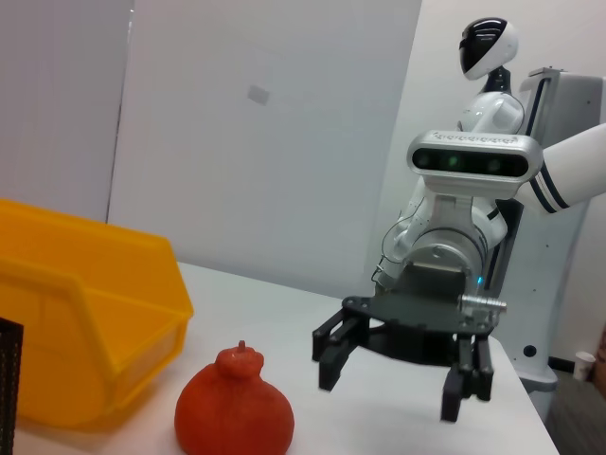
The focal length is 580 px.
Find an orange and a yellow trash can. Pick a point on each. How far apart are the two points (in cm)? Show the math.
Orange: at (235, 412), depth ≈ 39.1 cm
Yellow trash can: at (85, 303), depth ≈ 38.3 cm
Offset across the image ≈ 12.3 cm
Depth offset = 39.1 - 38.3 = 0.8 cm
Total distance = √(offset across the image² + depth offset²) = √(12.3² + 0.8²) = 12.3 cm
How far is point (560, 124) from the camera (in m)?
1.929
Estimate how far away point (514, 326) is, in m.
2.098
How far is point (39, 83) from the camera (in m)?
0.665
